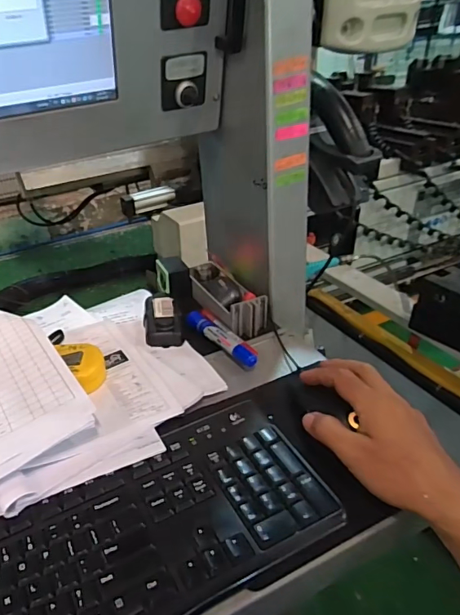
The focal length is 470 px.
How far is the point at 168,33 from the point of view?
52.4 centimetres

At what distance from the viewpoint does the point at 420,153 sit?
228.8cm

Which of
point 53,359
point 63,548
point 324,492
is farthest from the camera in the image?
point 53,359

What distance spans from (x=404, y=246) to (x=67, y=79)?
90.47 inches

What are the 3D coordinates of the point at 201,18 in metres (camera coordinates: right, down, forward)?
(-0.035, -0.323, 0.535)

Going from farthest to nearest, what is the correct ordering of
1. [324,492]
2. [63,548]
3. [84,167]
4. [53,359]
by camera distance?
[84,167]
[53,359]
[324,492]
[63,548]

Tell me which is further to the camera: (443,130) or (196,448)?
(443,130)

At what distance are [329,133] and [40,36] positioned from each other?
0.370 metres

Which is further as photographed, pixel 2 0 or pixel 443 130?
pixel 443 130

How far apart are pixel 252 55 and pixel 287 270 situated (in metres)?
0.263

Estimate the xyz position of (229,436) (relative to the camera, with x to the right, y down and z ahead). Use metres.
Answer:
(-0.003, 0.122, 0.438)

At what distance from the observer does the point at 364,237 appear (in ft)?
7.622

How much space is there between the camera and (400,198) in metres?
2.390

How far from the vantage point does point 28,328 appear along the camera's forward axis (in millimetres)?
521

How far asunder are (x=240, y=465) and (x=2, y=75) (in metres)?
0.449

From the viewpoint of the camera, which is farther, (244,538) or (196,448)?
(196,448)

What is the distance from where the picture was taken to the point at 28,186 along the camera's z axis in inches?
86.55

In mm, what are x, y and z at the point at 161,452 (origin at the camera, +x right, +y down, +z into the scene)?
(-65, 133, 417)

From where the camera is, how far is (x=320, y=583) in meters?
1.286

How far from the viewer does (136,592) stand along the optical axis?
31.8cm

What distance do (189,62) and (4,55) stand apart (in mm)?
211

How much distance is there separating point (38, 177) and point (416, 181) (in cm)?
182.0

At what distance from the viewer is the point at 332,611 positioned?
1257mm
